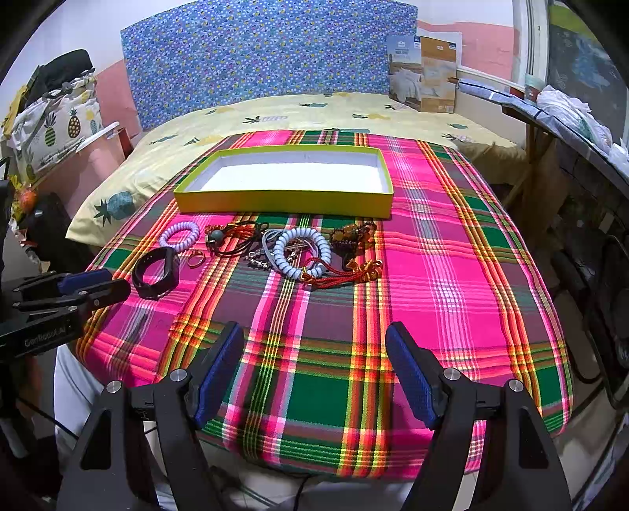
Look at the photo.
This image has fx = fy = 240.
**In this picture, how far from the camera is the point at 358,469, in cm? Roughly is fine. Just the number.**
11

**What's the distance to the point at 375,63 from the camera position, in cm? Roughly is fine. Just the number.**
120

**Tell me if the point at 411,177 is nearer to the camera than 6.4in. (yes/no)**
No.

